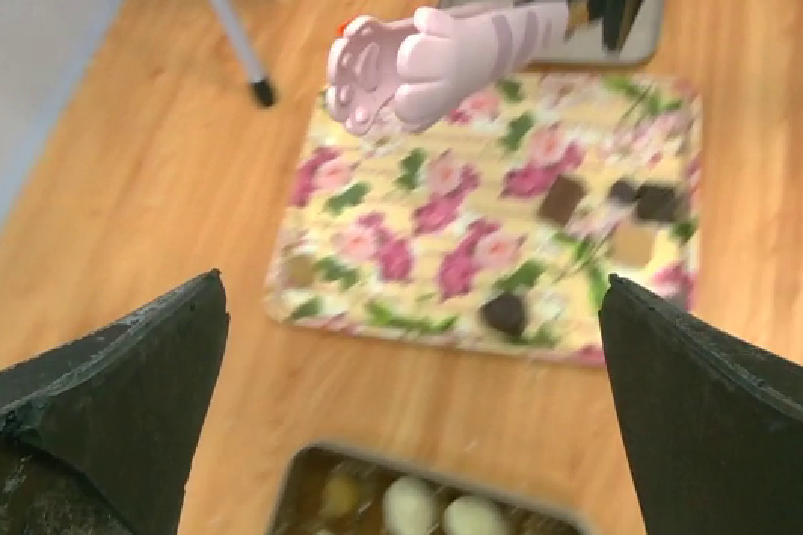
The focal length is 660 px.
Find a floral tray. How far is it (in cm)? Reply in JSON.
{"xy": [414, 235], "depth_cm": 48.7}
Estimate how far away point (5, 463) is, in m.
0.068
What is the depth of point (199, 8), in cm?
64.6
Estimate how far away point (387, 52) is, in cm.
16.1
